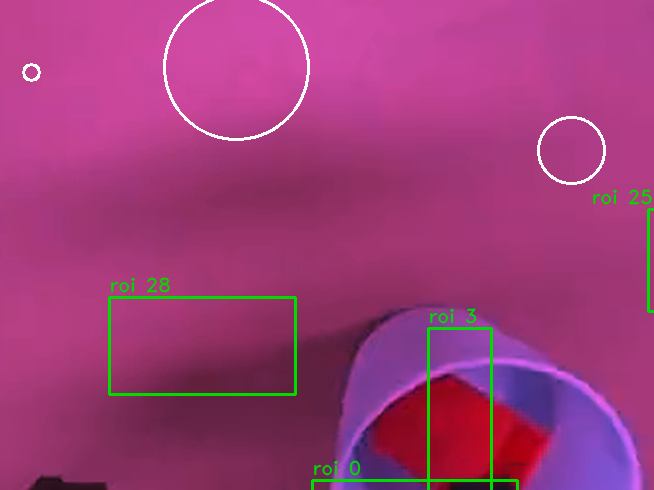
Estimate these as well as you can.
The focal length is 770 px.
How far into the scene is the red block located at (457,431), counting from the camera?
~8.4in.
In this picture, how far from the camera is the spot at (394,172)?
~9.9in.
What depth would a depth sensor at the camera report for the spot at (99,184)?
~9.7in.
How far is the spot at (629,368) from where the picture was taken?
~10.6in.
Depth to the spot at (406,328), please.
~9.3in.
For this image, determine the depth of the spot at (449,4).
~9.5in.
